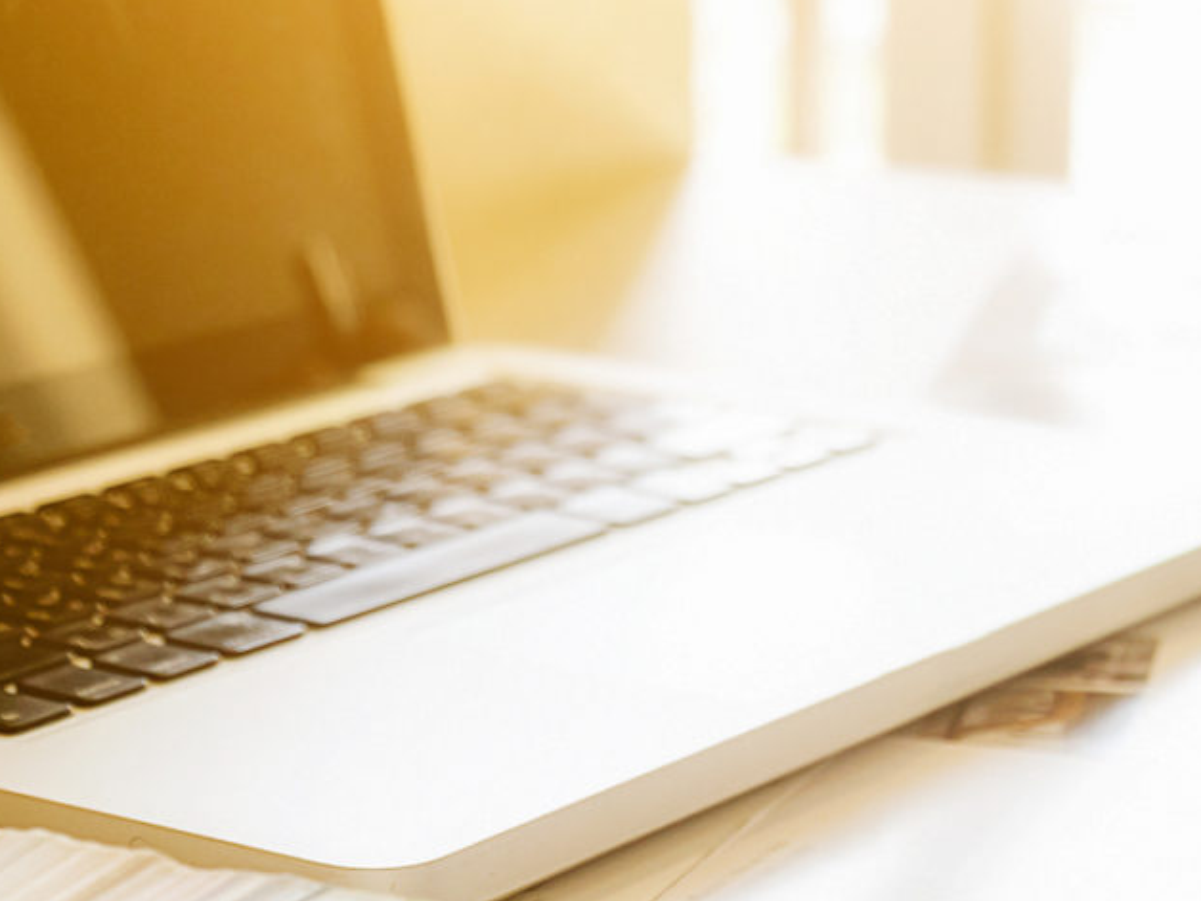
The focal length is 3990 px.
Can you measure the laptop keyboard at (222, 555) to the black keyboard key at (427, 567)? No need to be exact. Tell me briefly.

About 4 centimeters.

